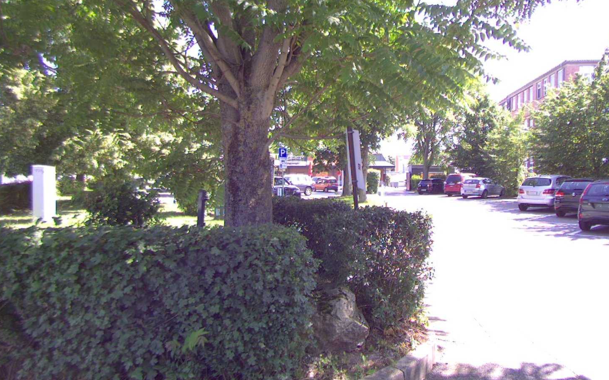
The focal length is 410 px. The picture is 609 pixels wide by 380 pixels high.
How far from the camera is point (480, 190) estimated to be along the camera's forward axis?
28.2 m

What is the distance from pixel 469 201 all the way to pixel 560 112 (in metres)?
6.25

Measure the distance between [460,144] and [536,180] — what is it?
21.6 m

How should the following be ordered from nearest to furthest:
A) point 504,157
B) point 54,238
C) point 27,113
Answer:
1. point 54,238
2. point 27,113
3. point 504,157

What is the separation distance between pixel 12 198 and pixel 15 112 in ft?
15.7

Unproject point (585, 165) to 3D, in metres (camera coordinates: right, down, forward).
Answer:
(13.88, -1.16, 19.61)

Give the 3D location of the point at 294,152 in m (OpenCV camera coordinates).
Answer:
(-0.19, -0.72, 8.13)

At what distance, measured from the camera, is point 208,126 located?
6.50m

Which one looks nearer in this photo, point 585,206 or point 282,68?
point 282,68

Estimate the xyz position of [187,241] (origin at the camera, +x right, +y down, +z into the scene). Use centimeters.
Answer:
(-242, 102, 879)

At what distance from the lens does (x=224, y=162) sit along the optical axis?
467 centimetres

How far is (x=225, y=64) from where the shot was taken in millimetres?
4462

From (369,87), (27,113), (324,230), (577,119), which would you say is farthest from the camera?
(577,119)

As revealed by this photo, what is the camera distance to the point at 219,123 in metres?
4.77

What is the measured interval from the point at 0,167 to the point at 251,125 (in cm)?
1377

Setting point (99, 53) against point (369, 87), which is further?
point (99, 53)

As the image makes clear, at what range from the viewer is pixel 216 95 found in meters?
4.44

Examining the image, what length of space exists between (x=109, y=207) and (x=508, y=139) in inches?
1089

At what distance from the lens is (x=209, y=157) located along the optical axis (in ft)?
23.6

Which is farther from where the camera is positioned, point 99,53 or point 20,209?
point 20,209

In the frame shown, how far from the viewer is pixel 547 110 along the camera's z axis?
67.4 feet

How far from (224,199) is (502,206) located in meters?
17.6

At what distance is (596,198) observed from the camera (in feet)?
36.5
